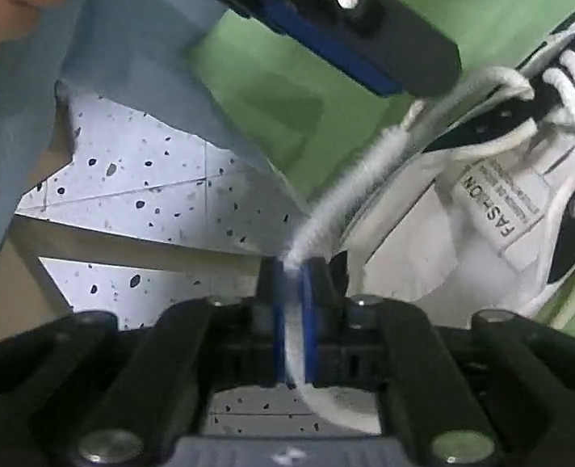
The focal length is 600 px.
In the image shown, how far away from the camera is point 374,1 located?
0.149 metres

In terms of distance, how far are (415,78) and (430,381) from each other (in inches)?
4.50

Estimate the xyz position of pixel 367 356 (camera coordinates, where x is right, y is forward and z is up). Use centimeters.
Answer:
(1.4, 10.2, -2.2)

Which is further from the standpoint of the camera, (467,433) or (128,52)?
(128,52)

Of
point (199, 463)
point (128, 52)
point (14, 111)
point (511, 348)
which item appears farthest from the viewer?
point (128, 52)

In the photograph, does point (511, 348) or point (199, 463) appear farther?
point (511, 348)

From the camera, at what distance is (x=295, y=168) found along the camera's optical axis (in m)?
0.365

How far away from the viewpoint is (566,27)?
0.246 metres

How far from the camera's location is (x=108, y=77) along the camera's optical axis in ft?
1.351

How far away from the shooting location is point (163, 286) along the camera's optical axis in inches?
31.56

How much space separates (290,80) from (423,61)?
0.218 meters

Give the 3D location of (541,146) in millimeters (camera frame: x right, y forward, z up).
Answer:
(99, 218, 31)

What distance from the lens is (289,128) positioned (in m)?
0.370

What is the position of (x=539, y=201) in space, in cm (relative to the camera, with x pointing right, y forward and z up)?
(9.8, 21.8, 1.0)

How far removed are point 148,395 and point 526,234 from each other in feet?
0.615

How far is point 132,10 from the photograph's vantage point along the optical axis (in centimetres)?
37.3

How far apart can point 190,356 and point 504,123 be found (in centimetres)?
17.5

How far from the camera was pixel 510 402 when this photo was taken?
2.94 inches

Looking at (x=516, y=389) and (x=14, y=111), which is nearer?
(x=516, y=389)

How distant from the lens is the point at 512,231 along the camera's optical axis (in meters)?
0.226

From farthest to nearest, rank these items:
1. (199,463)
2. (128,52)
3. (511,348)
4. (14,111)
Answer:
1. (128,52)
2. (14,111)
3. (511,348)
4. (199,463)

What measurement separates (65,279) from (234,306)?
85.4cm

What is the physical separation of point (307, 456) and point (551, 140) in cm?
19.5
